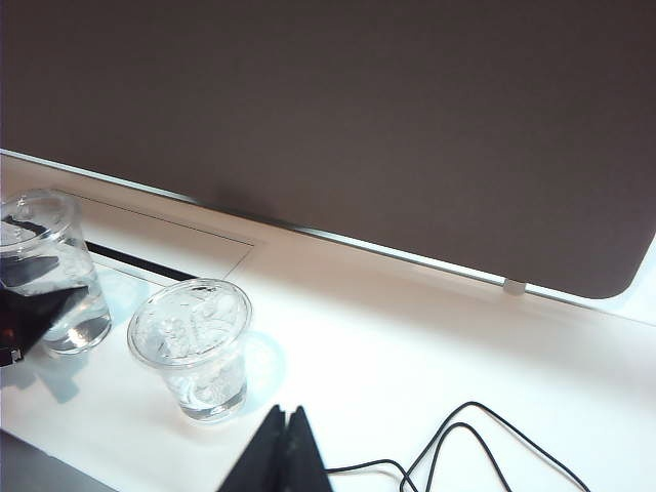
is the surface at (511, 72) closer than 170 millimeters to the camera
Format: JSON

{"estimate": false}

How far away from the viewer does the surface at (289, 156) sit, in millimeters? Format: JSON

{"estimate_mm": 545}

Compare the surface at (476, 321) with the surface at (602, 134): which one is closer to the camera? Format: JSON

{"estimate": "surface at (602, 134)"}

